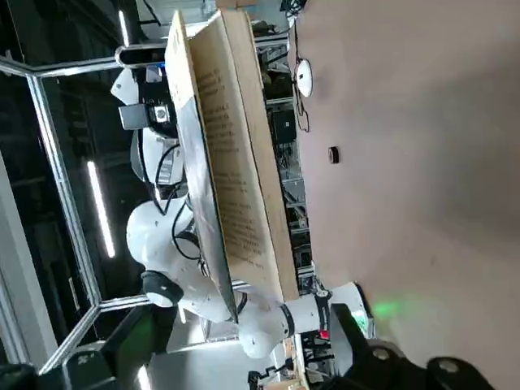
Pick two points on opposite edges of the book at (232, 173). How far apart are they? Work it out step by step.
Actual span ≈ 20.3 cm
Edge pixels: (205, 27), (254, 286)
Span in the image = √((254 − 205)² + (286 − 27)²) = 264 px
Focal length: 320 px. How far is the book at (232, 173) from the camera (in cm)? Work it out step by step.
Distance = focal length × actual span ÷ span in the image = 320 × 20.3 ÷ 264 = 24.6 cm
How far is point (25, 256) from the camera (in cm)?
251.0
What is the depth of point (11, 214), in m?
2.442
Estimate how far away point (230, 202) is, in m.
0.266
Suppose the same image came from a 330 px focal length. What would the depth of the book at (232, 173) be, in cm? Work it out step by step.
Distance = focal length × actual span ÷ span in the image = 330 × 20.3 ÷ 264 = 25.4 cm
